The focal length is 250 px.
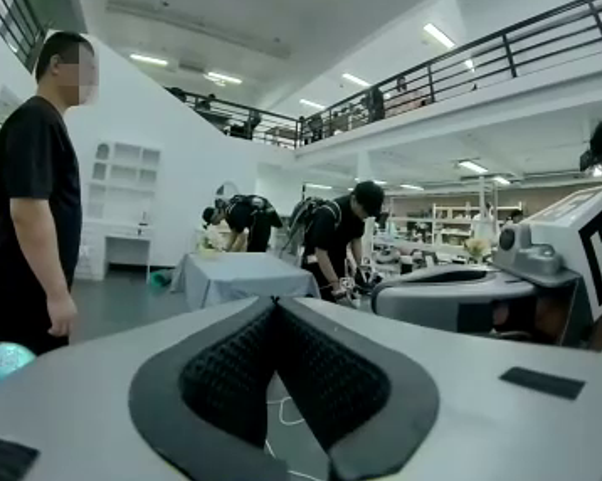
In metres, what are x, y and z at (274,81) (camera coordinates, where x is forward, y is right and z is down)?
(8.924, -0.974, -6.359)

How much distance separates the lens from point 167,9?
4.596 meters

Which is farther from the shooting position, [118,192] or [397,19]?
[397,19]

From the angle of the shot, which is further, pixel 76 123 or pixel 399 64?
pixel 399 64

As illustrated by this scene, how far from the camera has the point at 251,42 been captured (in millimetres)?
6403

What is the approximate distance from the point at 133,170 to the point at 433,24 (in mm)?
7987

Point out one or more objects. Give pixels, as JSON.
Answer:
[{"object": "teal lid", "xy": [4, 362]}]

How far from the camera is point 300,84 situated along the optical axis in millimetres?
8146

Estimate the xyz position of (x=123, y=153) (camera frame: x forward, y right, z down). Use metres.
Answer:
(3.375, -2.862, -1.278)

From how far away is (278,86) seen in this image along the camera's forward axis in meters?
8.989

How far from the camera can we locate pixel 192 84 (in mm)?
8493

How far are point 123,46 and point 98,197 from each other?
7.135 meters

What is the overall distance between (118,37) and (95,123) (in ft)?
19.462

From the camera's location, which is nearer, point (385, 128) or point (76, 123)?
point (76, 123)

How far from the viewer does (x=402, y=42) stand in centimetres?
587.3

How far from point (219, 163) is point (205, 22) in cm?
495.7

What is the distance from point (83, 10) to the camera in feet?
10.166

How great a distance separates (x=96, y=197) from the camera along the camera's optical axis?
3258mm
